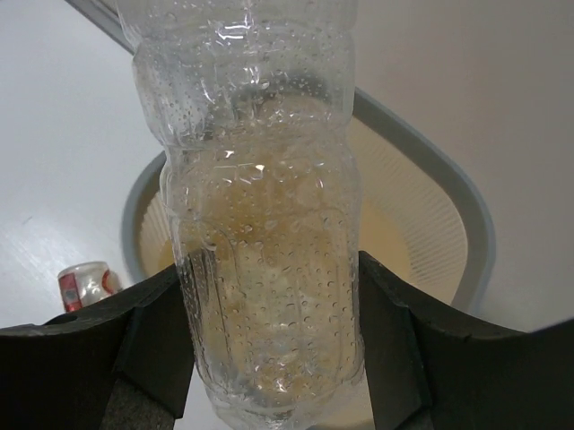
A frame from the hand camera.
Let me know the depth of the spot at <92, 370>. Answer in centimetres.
About 6.3 cm
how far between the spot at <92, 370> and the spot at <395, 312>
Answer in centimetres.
About 6.6 cm
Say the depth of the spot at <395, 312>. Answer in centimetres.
About 8.7 cm
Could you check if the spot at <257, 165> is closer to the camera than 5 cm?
No
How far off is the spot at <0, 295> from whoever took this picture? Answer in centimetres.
About 43.2 cm
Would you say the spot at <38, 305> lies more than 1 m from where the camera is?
No
